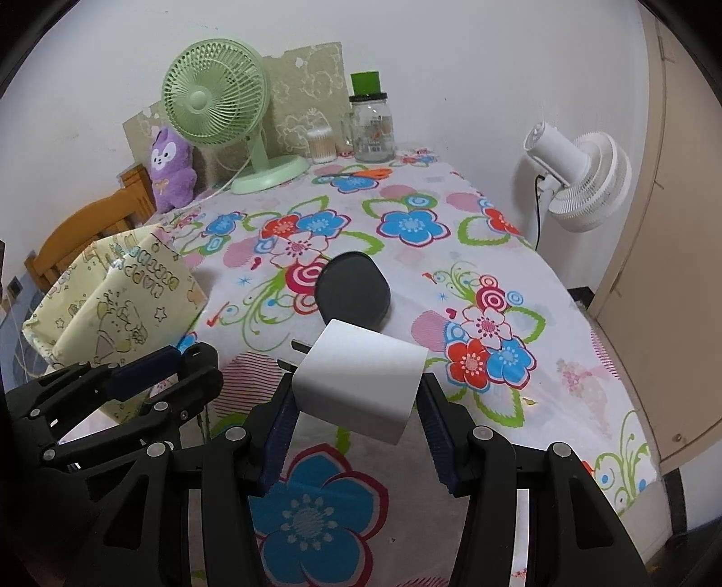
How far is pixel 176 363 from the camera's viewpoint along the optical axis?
0.146 m

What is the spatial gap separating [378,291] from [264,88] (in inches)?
15.30

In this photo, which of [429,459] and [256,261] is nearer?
[429,459]

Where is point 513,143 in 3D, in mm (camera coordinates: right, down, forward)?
(417, -445, 565)

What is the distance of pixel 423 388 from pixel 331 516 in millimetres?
91

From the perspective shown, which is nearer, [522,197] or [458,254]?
[458,254]

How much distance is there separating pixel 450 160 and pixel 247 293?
24.16 inches

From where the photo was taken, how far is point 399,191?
0.370 m

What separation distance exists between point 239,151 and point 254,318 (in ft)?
1.789

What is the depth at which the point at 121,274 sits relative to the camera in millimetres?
152

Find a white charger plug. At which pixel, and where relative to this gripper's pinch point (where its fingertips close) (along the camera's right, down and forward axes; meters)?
(358, 384), offset (-0.001, -0.009, -0.031)

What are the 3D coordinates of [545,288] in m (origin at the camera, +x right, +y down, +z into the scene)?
(0.168, -0.019, 0.210)

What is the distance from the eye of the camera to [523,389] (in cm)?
15.3

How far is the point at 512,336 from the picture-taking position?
0.598 feet

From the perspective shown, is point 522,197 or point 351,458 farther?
point 522,197

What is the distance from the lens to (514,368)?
6.46 inches

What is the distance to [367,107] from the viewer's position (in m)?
0.406

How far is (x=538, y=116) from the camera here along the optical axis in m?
0.494

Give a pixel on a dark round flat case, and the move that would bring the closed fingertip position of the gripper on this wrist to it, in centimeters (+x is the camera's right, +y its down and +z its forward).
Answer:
[354,289], offset (-0.4, -5.1, 7.2)
